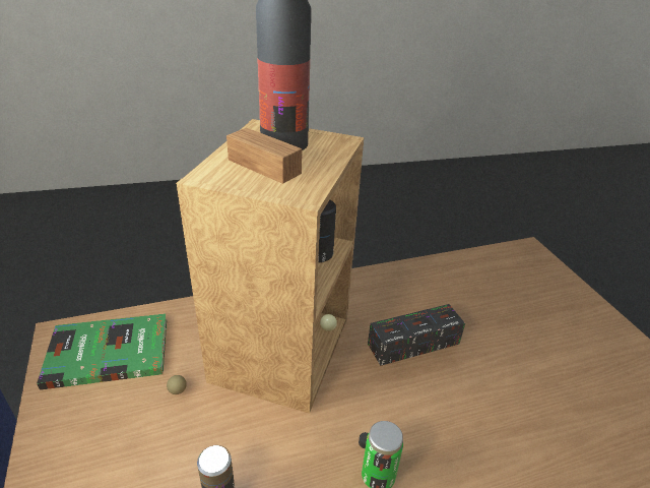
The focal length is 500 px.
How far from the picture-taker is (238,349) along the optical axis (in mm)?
973

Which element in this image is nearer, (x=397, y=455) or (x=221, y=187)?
(x=221, y=187)

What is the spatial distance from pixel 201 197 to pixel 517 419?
773 millimetres

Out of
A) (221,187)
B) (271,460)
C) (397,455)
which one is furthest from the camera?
(271,460)

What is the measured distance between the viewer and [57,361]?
107.4cm

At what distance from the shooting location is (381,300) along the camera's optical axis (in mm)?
1308

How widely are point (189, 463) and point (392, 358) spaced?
47.6 cm

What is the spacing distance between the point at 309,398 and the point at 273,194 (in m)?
0.44

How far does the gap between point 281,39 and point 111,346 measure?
76.4 cm

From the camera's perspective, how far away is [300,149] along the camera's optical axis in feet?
2.63

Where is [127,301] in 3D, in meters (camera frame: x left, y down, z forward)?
(1.022, 0.297, 2.575)

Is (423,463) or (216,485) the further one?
(423,463)

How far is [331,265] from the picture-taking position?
3.323 ft

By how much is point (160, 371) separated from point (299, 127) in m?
0.61

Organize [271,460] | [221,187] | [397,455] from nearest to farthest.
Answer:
1. [221,187]
2. [397,455]
3. [271,460]

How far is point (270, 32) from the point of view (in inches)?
30.45

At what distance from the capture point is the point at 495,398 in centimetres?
106.9

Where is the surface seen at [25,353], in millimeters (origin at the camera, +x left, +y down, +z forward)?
(1364, 498, 2271)

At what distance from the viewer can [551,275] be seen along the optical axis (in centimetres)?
142.6

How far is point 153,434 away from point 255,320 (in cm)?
31.2

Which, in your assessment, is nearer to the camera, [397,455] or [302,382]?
[397,455]

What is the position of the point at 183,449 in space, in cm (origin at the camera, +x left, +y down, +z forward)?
(26.8, 38.9, 94.2)

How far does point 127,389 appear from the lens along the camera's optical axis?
1.05m
